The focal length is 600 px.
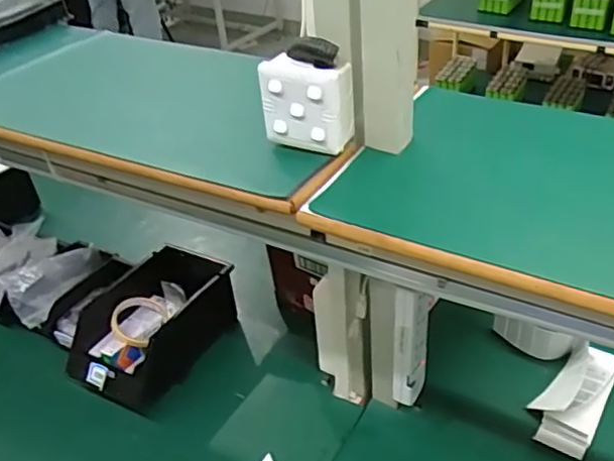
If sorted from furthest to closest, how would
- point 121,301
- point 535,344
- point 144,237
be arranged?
point 144,237 → point 121,301 → point 535,344

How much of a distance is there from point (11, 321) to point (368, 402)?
0.658 metres

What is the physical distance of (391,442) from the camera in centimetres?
86.7

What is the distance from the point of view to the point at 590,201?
58.6 cm

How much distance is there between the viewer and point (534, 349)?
962 millimetres

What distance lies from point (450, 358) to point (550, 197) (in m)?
0.468

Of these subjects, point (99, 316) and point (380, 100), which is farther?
point (99, 316)

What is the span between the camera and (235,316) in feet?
3.672

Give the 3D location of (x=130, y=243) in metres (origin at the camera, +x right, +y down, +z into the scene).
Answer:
(-0.405, 0.031, 1.462)

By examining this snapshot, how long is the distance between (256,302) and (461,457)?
50.9 cm

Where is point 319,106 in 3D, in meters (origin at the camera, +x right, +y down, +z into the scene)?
(0.013, -0.123, 0.603)

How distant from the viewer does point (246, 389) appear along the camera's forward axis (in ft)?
3.242

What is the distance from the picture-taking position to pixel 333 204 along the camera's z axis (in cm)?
57.8

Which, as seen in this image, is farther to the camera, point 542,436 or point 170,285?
point 170,285

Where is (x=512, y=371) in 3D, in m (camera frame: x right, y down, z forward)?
(0.342, 0.235, 0.963)

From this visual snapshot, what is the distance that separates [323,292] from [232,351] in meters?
0.283

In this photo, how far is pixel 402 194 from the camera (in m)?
0.600

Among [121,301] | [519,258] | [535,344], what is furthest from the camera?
[121,301]

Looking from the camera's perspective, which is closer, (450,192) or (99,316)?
(450,192)

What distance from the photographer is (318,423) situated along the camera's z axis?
0.912m

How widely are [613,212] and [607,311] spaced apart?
17.4 cm

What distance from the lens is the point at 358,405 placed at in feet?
3.052

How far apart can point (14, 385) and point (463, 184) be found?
85.9 cm
